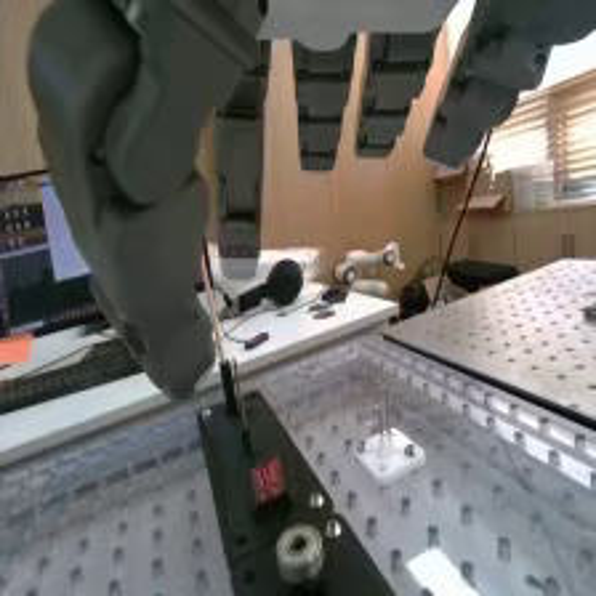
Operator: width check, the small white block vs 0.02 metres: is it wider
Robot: yes
